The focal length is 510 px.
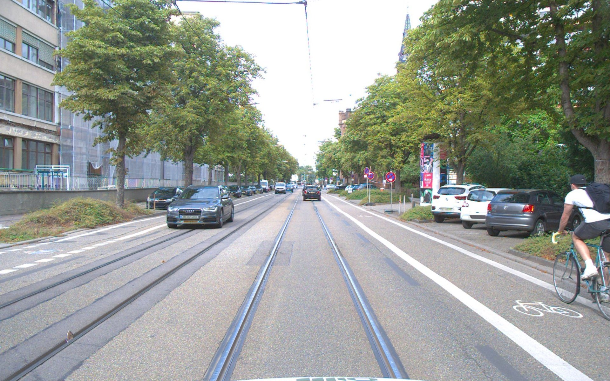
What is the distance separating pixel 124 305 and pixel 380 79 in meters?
41.4

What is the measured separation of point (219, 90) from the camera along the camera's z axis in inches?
1362

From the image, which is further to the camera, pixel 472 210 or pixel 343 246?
pixel 472 210

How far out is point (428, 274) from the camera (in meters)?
9.05

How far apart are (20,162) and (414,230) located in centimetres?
3338

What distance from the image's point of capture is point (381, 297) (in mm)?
6970

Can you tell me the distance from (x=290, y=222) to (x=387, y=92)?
24.1 meters

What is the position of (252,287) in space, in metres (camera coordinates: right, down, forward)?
(-0.85, 1.41, 7.59)

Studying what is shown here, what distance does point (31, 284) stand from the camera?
7805 mm

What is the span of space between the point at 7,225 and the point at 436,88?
68.0 feet

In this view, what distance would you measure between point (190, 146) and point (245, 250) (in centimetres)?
2308

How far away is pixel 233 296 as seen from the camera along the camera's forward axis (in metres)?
6.95

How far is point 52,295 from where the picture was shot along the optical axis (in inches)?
277

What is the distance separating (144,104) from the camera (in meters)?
23.9

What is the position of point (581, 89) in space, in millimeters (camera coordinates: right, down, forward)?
(9132, -3128, 17241)

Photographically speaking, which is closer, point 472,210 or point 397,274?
point 397,274

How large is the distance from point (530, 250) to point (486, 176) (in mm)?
21759

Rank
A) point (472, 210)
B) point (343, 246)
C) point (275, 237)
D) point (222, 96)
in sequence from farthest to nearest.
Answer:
point (222, 96)
point (472, 210)
point (275, 237)
point (343, 246)

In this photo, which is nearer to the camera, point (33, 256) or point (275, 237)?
point (33, 256)

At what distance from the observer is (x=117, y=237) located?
15.2 m

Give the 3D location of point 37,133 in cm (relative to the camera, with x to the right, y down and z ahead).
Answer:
(-2218, -422, 4182)

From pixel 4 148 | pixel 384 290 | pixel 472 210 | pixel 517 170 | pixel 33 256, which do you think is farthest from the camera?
pixel 4 148

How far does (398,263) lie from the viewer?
34.2ft
